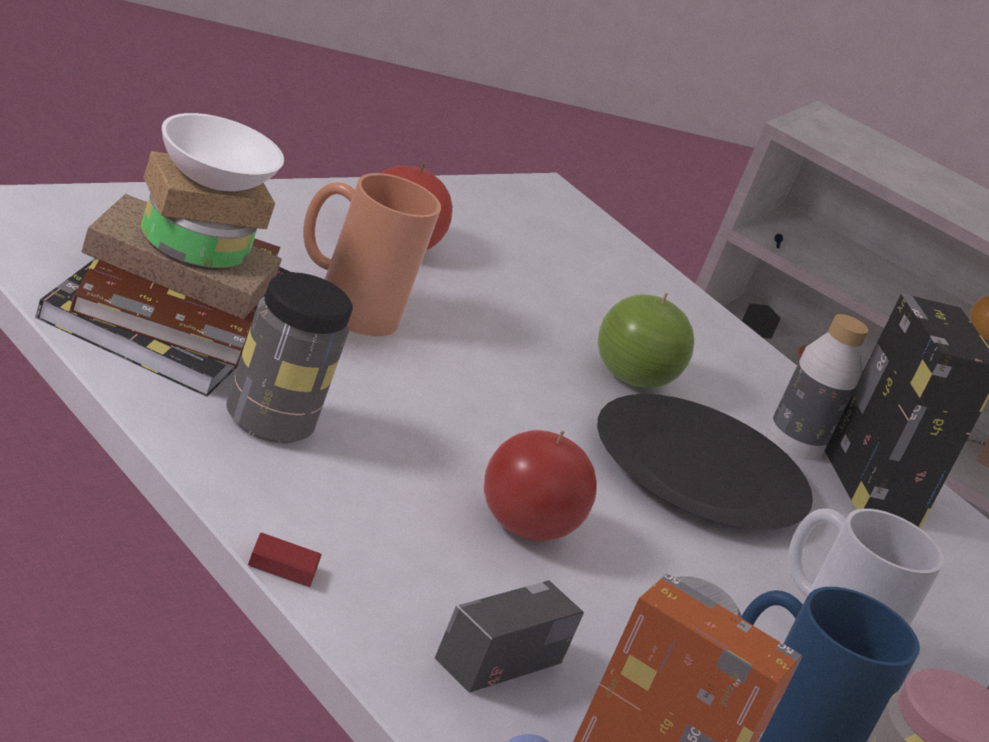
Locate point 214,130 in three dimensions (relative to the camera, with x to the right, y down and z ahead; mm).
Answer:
(-214, -184, 1575)

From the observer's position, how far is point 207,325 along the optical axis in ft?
5.008

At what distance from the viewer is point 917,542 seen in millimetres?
1475

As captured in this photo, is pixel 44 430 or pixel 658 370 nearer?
pixel 658 370

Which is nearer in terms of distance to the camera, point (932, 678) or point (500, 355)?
point (932, 678)

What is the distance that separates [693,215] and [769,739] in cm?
318.1

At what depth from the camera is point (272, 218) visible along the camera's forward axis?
1.793 metres

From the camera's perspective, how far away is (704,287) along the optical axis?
2754mm

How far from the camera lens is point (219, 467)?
4.683ft

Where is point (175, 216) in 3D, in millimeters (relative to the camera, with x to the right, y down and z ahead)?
(-237, -115, 1525)

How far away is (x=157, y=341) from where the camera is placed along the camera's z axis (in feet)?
4.958

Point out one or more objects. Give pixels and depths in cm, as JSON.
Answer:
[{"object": "block", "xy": [284, 559], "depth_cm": 133.6}]

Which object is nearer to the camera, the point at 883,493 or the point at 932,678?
the point at 932,678

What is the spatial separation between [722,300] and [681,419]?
1.169 meters

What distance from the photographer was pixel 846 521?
1448 millimetres

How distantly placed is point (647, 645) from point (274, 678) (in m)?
1.523

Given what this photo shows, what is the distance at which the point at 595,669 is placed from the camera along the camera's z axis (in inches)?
53.98

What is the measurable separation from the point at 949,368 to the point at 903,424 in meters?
0.060
